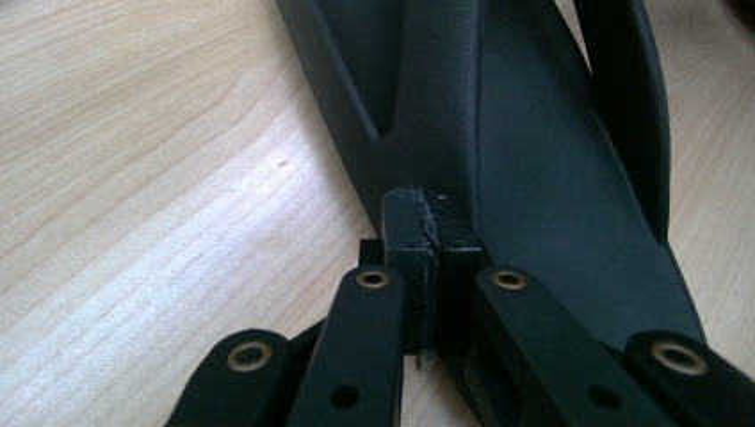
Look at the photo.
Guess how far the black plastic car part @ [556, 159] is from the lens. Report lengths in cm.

~16.2 centimetres

